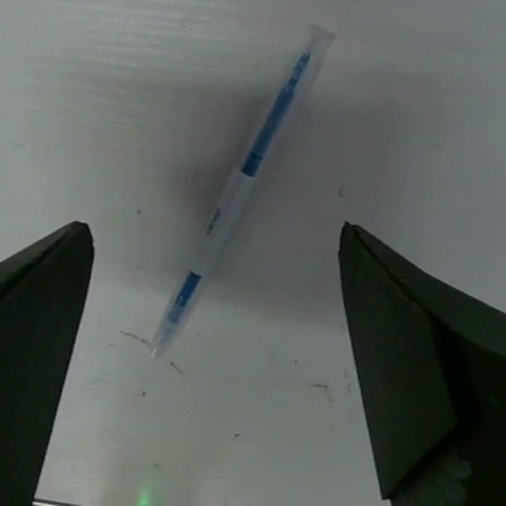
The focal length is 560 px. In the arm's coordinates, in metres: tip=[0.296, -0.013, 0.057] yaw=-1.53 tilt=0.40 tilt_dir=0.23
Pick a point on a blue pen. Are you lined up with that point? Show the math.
Blue pen: pixel (233, 200)
Going straight down, the gripper lands at: (232, 151)
Offset right in the picture ≈ 0.000 m
Offset up in the picture ≈ -0.019 m
Picture right, in the arm's axes = (cos(yaw), sin(yaw)) = (cos(-1.53), sin(-1.53)) = (0.041, -0.999)
Picture up, in the arm's axes = (-sin(yaw), cos(yaw)) = (0.999, 0.041)
Move = offset right × picture right + offset up × picture up = 0.000 × (0.041, -0.999) + (-0.019) × (0.999, 0.041) = (-0.019, -0.001) m
Target = tip + move = (0.296, -0.013) + (-0.019, -0.001) = (0.277, -0.014) m
Length of the move = √((-0.019)² + (-0.001)²) = 0.019 m
Lined up (within 0.02 m)? 0.019 < 0.02, so yes
